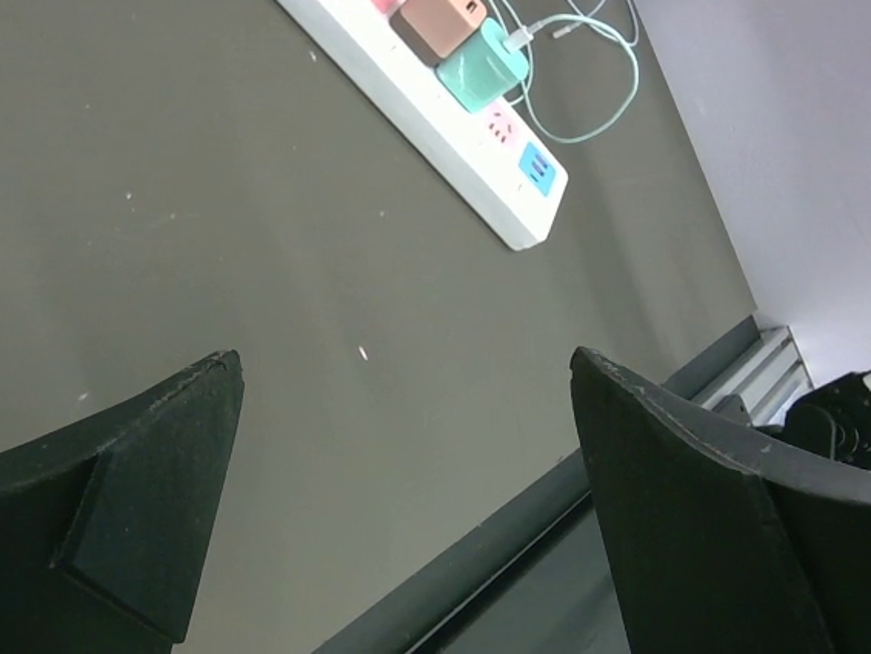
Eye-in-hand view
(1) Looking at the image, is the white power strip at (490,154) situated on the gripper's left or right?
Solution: right
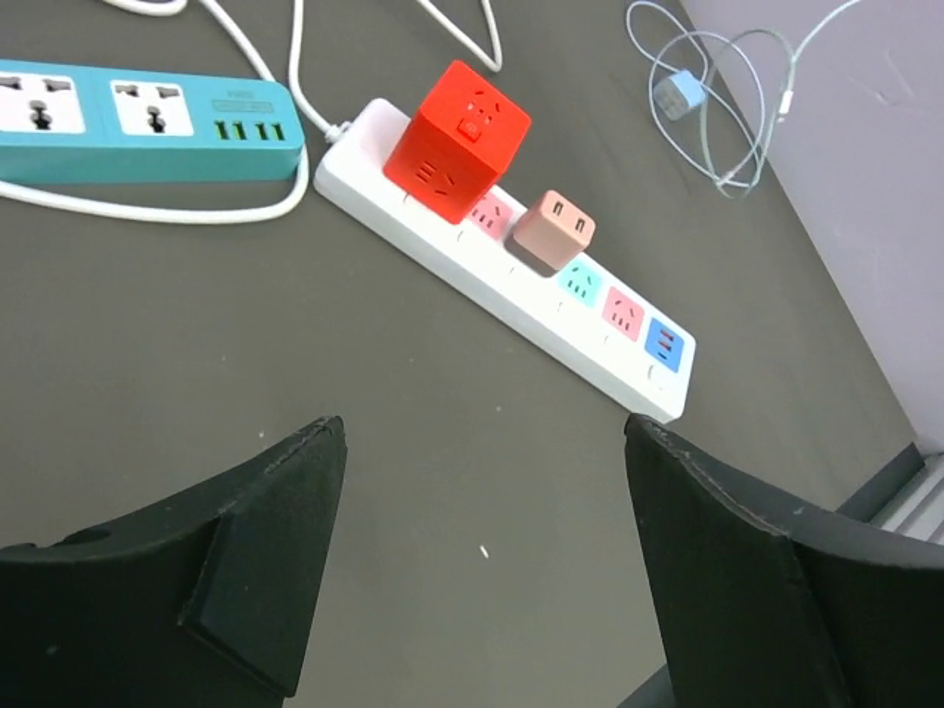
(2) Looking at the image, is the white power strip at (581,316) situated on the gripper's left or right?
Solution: right
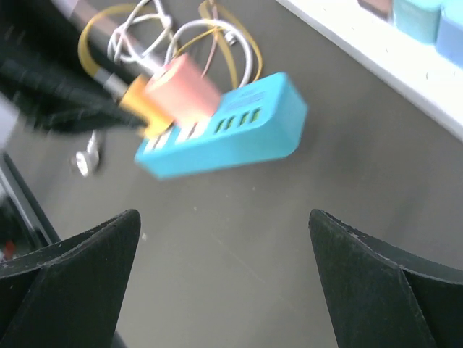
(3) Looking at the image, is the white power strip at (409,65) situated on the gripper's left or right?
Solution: right
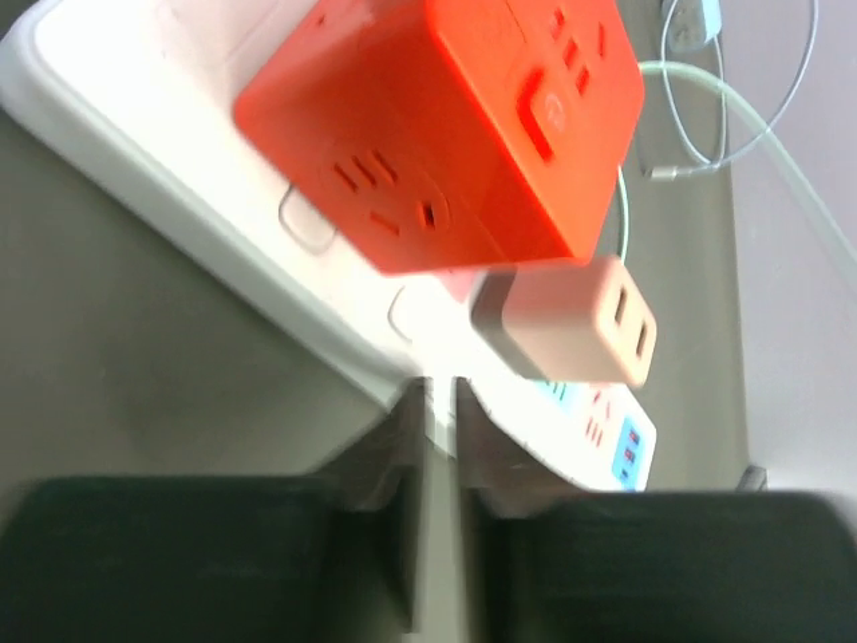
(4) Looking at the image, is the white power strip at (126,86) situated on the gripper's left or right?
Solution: left
